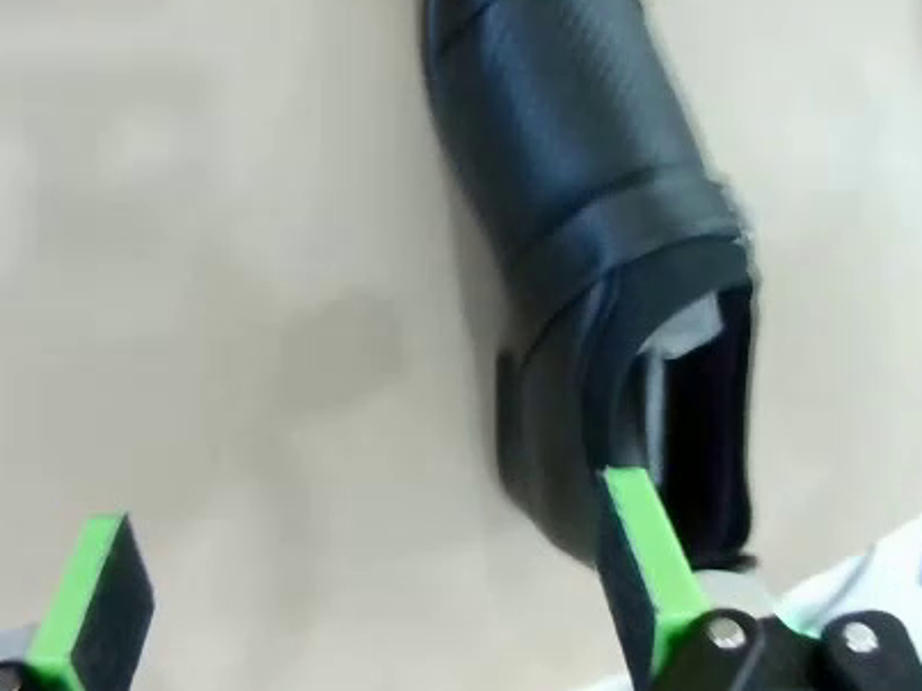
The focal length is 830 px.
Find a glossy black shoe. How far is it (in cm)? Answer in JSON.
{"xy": [618, 241], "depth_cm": 23.4}
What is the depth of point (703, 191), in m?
0.239
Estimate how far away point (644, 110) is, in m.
0.246
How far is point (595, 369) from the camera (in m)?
0.236
